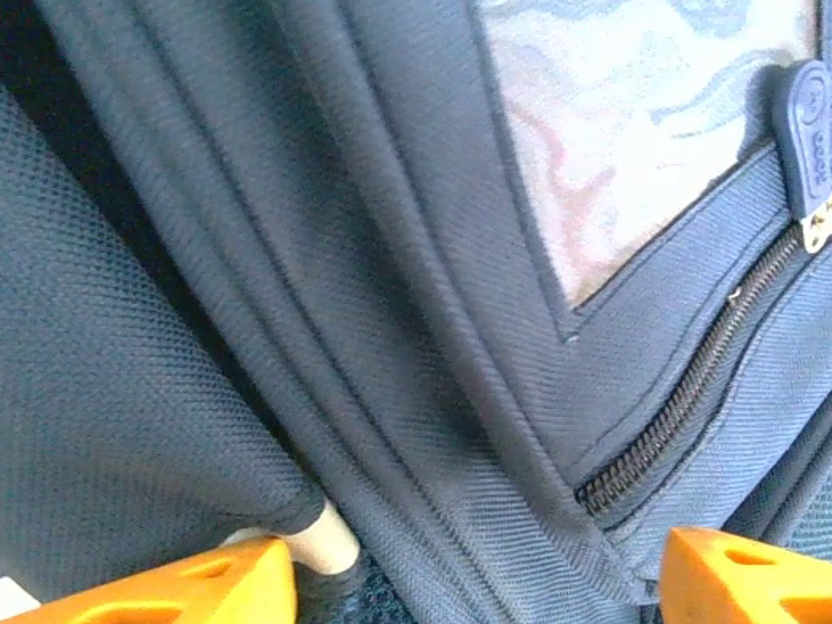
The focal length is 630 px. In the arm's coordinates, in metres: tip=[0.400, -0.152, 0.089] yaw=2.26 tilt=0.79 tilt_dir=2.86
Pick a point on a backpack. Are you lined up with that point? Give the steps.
Backpack: at (266, 252)
Going straight down, the gripper lands at: (471, 563)
Gap right in the picture ~ -0.031 m
Gap up in the picture ~ 0.046 m
Picture right, in the arm's axes = (cos(yaw), sin(yaw)) = (cos(2.26), sin(2.26)) = (-0.636, 0.772)
Picture up, in the arm's axes = (-sin(yaw), cos(yaw)) = (-0.772, -0.636)
Move = gap right * picture right + gap up * picture up = -0.031 * (-0.636, 0.772) + 0.046 * (-0.772, -0.636) = (-0.016, -0.053) m
New position = tip + move = (0.400, -0.152) + (-0.016, -0.053) = (0.384, -0.205) m
Length of the move = sqrt((-0.016)**2 + (-0.053)**2) = 0.055 m
Lined up (within 0.02 m)? 0.055 >= 0.02, so no
